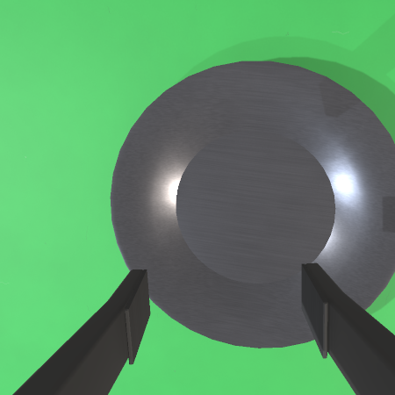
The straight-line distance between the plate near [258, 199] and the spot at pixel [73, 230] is 125 mm.
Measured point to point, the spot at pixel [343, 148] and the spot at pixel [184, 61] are 100 mm apart.
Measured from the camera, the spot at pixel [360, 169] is 211 mm away.
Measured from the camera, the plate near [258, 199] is 234 mm away.
